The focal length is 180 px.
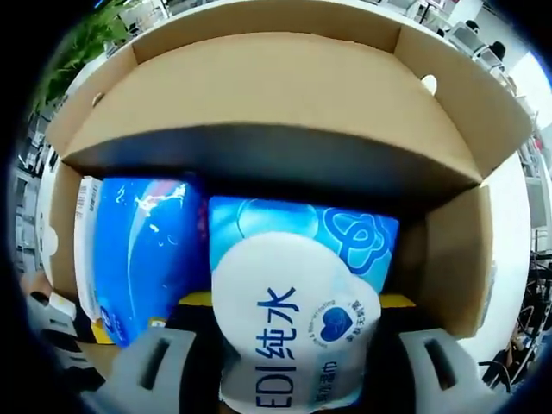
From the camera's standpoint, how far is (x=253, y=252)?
0.226 feet

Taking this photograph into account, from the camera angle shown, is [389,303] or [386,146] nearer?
[386,146]

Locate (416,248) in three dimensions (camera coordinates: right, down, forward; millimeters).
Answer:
(71, 22, 81)

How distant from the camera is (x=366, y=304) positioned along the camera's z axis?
6.7 cm

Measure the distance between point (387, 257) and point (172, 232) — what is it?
4.24 inches

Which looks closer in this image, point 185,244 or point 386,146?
point 386,146

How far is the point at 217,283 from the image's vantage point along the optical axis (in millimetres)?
66

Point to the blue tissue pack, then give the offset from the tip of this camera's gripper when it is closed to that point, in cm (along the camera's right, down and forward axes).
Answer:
(142,250), offset (-8.5, -3.5, -5.9)

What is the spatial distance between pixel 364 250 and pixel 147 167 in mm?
120

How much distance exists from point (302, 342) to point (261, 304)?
2.5 cm

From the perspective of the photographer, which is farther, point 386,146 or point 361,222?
point 361,222

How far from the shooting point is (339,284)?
6.8 centimetres

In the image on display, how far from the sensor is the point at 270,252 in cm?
6.9

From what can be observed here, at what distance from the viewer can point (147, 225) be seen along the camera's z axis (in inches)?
2.84

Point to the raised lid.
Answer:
(267, 95)

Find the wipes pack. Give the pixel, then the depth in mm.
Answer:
(293,318), 63 mm

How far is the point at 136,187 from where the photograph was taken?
0.07m

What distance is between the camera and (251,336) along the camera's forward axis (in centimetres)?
6.1

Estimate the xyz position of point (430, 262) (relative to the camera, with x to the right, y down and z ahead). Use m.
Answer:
(0.070, 0.026, 0.065)

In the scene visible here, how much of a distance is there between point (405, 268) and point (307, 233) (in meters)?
0.07
